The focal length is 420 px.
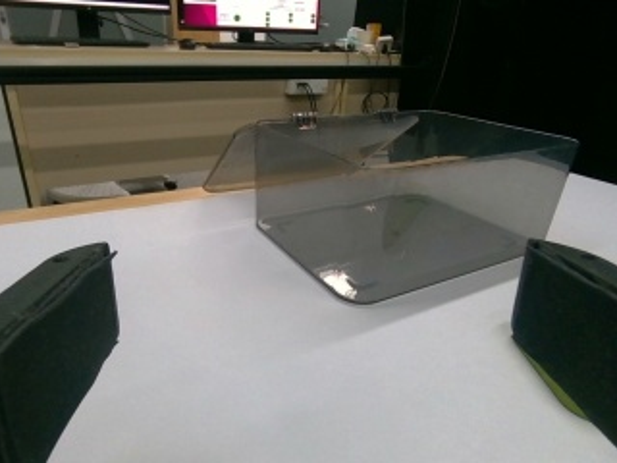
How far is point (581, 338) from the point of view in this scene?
8.2 cm

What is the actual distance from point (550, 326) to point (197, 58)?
145.7cm

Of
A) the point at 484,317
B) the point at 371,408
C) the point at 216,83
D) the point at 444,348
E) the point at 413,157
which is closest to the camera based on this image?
the point at 371,408

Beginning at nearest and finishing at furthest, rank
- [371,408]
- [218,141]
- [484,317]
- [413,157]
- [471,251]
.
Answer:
[371,408] < [484,317] < [471,251] < [413,157] < [218,141]

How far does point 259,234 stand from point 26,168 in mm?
1195

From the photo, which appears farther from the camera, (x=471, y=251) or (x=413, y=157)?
(x=413, y=157)

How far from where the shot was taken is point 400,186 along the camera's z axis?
26.3 centimetres

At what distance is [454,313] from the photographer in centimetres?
29.5

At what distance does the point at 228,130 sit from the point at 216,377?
1.417m

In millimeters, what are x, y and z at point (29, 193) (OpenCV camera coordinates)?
(-890, -120, 1256)

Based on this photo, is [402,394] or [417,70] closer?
[402,394]

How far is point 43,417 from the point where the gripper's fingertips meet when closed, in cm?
7.0

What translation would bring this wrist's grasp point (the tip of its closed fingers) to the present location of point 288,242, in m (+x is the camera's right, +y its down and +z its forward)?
(-0.017, 0.001, 0.232)

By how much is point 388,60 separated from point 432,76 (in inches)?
12.47

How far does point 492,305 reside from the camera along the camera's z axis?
30.7cm

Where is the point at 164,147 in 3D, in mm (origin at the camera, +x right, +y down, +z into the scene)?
(-514, -299, 1453)

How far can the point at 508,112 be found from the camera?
1.554 metres

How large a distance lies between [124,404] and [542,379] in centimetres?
22.4

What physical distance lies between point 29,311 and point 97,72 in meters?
1.097

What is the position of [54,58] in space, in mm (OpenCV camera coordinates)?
(-737, -503, 1148)

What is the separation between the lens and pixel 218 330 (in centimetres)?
25.8

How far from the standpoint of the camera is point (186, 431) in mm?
190

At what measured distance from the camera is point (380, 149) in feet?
1.530

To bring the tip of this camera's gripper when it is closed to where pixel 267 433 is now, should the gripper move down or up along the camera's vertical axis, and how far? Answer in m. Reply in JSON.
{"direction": "down", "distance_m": 0.086}

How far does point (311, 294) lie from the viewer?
0.996 feet

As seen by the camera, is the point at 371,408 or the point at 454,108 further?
the point at 454,108

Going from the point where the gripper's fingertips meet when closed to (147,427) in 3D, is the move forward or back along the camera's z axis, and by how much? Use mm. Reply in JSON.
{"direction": "forward", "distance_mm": 75}
